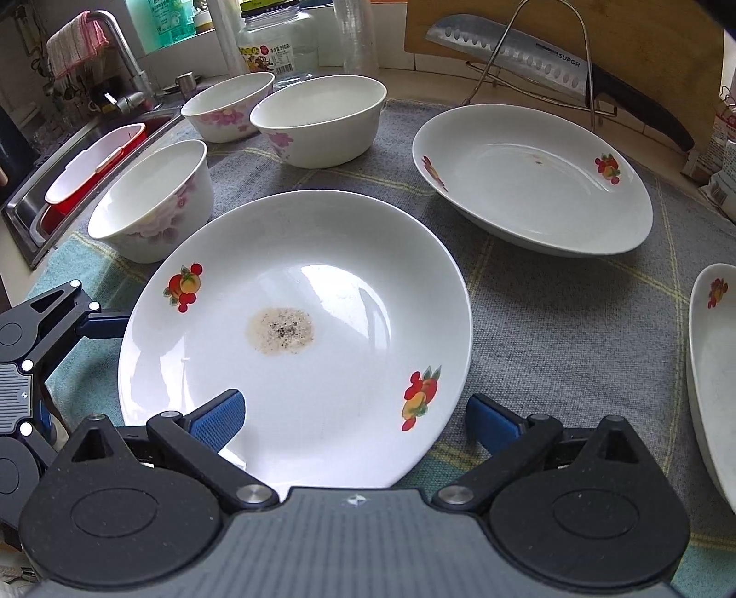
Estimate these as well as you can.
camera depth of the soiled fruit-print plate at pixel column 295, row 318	18 cm.
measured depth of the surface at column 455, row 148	24 cm.
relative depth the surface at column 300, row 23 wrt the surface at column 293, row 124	5 cm.
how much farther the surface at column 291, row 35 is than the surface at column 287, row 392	17 cm.
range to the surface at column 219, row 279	20 cm.
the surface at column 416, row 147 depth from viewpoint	21 cm.
